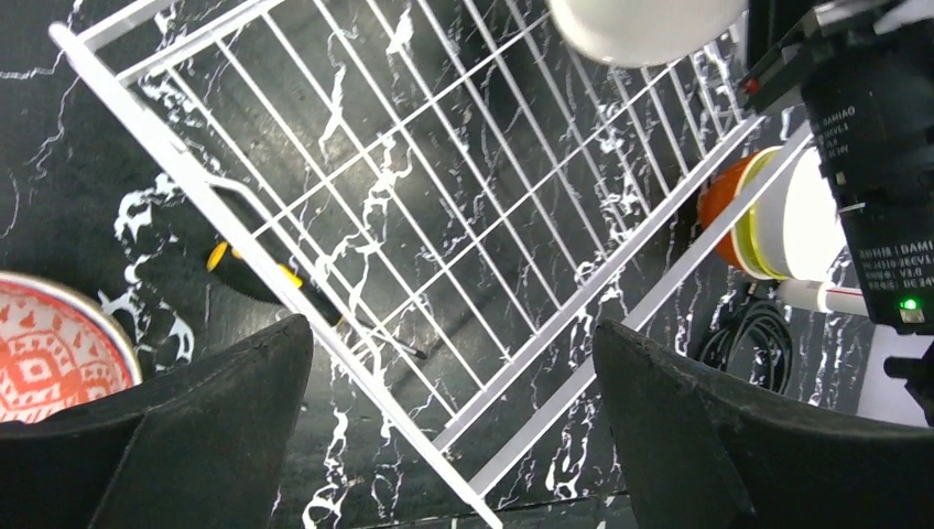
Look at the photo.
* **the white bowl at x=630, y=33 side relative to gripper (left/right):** Right
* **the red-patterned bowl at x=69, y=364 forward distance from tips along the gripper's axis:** 0.026 m
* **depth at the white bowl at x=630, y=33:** 0.276 m
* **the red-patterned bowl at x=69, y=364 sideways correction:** Left 0.182 m
